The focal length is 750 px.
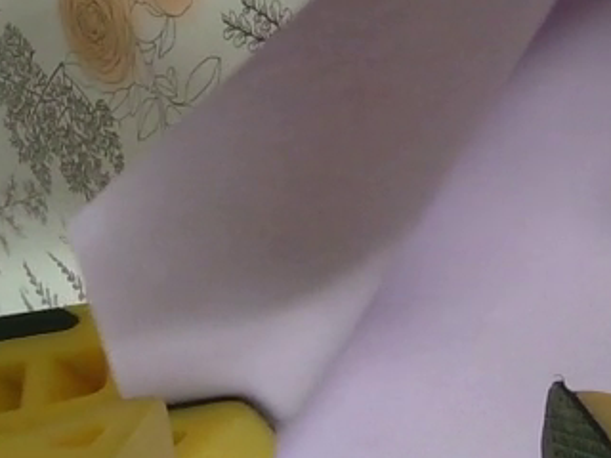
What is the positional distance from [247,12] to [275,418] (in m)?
0.086

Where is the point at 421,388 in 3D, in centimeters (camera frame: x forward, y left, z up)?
(16.0, -2.4, -3.3)

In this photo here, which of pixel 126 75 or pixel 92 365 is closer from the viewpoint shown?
pixel 92 365

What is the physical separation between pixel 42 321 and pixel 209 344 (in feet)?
0.133

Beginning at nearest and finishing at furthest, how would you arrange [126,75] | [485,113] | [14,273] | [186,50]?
[485,113], [186,50], [126,75], [14,273]

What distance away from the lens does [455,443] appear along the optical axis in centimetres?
16.2

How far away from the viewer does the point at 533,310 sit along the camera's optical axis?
136 millimetres

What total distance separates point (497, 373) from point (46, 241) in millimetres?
198

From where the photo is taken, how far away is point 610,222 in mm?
119

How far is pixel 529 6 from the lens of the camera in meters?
0.106

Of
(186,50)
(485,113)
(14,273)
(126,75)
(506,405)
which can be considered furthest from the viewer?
(14,273)

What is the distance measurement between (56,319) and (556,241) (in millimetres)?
91

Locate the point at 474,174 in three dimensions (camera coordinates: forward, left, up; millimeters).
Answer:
(134, -31, 10)

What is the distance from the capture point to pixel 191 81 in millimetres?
188

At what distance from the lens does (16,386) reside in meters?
0.136

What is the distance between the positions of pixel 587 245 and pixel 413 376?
0.171 ft

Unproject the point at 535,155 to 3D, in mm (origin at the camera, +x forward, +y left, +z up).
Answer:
(124, -39, 12)

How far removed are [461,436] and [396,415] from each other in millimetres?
14

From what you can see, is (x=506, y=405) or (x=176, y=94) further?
(x=176, y=94)

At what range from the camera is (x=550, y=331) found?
0.135m

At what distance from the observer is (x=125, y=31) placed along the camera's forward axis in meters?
0.202

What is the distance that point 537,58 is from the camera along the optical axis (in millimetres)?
117

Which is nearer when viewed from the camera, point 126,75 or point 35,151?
point 126,75
